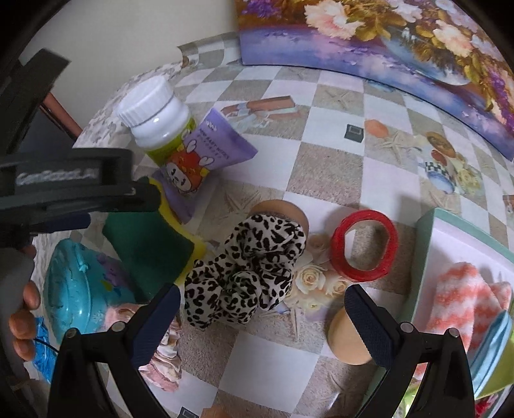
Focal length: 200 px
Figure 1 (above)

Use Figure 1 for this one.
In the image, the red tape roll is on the right.
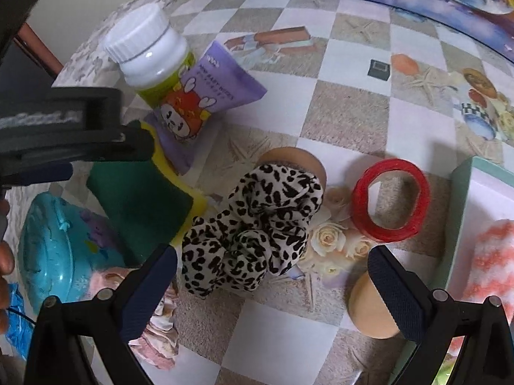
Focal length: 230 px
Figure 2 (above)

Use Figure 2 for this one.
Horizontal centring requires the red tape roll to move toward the left.
